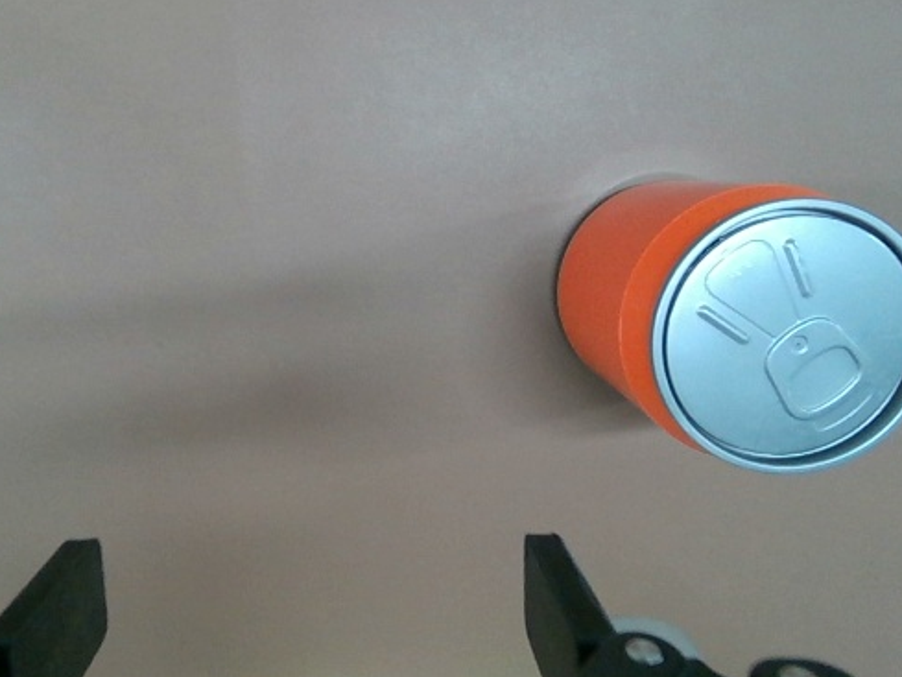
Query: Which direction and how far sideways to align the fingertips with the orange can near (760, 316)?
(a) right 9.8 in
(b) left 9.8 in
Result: a
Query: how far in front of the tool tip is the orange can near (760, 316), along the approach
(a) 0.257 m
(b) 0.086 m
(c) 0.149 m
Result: a
